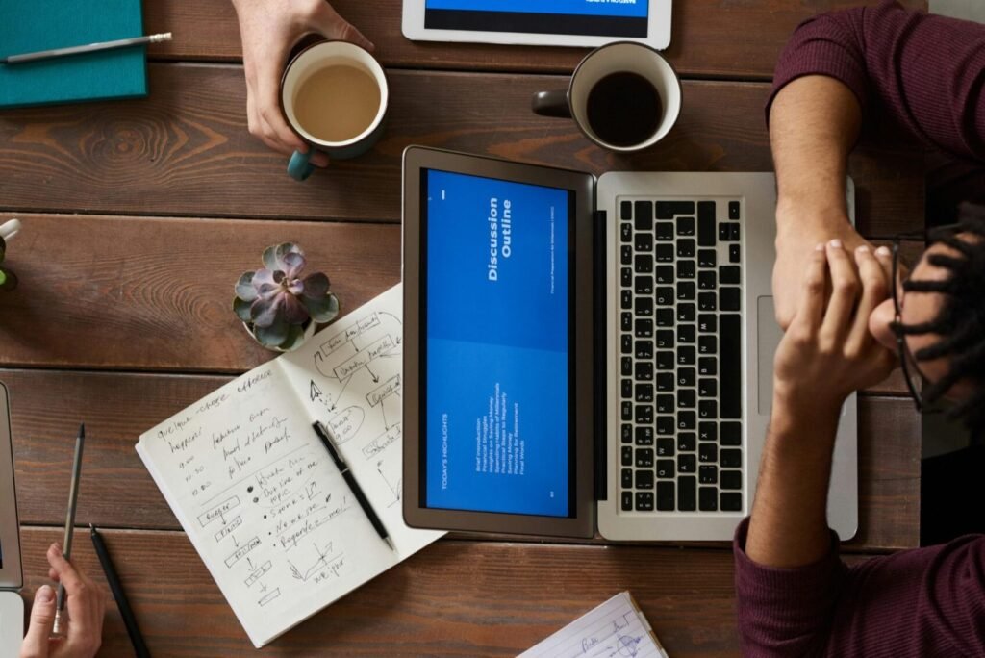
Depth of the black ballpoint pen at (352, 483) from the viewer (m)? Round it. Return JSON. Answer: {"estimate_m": 1.17}
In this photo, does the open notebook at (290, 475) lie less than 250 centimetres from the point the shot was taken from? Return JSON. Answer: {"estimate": true}
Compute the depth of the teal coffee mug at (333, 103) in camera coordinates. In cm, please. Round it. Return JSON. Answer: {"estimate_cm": 115}
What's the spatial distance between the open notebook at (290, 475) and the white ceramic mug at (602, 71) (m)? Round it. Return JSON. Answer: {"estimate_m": 0.44}
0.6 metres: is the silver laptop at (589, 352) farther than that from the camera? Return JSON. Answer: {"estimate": true}
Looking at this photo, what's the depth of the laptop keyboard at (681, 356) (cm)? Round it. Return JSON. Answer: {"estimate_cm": 114}
